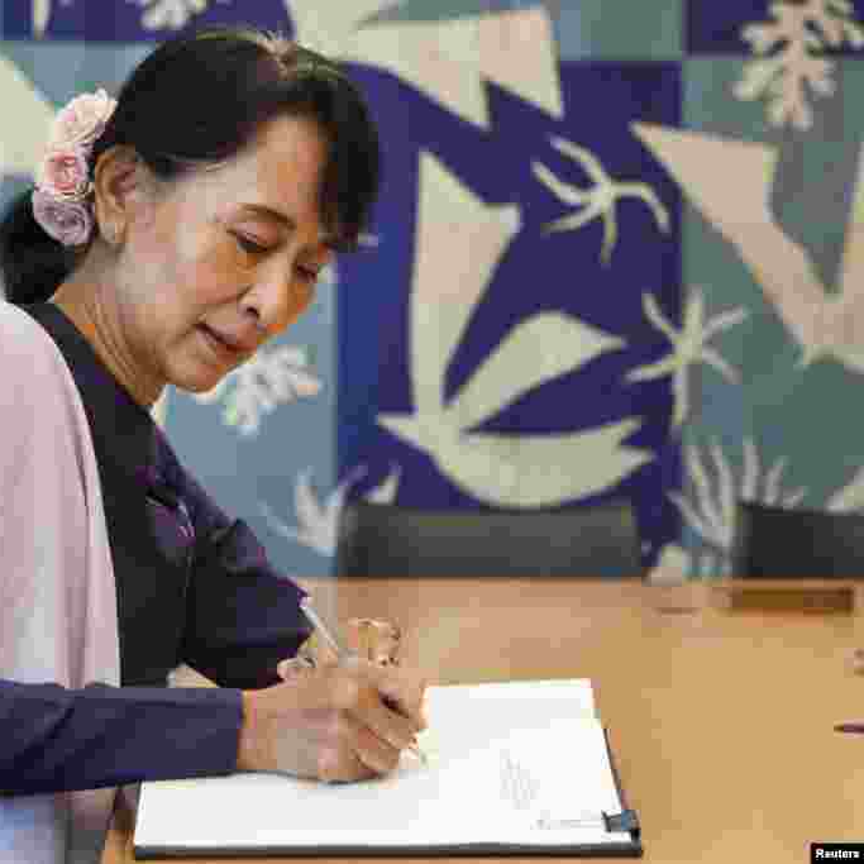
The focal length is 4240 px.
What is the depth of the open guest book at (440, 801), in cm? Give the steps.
Endpoints: (133, 810), (633, 814)
Actual size ≈ 25.9 cm
Size in the image = sqrt((633 - 133)^2 + (814 - 810)^2) = 500 px
Distance = focal length * actual size / size in the image = 4240 * 25.9 / 500 = 219.6 cm
